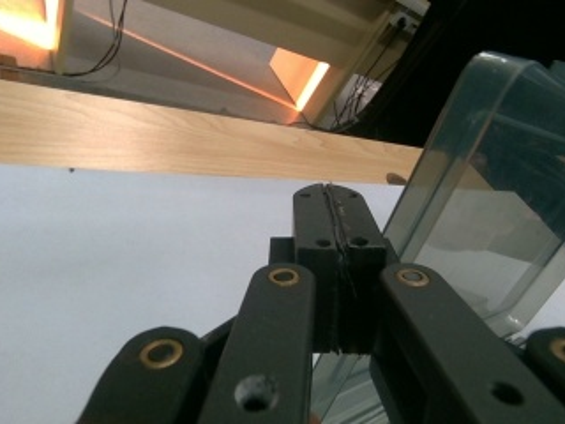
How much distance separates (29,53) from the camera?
1363 millimetres

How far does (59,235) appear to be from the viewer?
0.597 ft

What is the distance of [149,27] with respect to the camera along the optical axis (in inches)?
73.84

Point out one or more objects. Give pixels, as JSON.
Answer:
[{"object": "lid", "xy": [493, 212]}]

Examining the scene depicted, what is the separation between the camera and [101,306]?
0.557 ft

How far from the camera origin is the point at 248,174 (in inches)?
12.78

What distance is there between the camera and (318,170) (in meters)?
0.385

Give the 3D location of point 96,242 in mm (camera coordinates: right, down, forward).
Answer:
(-92, 15, 189)

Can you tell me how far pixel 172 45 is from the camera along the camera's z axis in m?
1.868

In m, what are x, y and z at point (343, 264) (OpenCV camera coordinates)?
(0.014, 0.012, 0.086)

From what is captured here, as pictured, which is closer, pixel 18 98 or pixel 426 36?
pixel 18 98

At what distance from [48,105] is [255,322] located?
0.272 meters

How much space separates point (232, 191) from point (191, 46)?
6.307 ft

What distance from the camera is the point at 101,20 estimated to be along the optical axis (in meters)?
1.657

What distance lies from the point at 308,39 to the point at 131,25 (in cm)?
86.2

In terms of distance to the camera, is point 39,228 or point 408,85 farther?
point 408,85

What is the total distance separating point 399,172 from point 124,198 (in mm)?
353

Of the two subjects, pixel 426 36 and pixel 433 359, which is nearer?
pixel 433 359
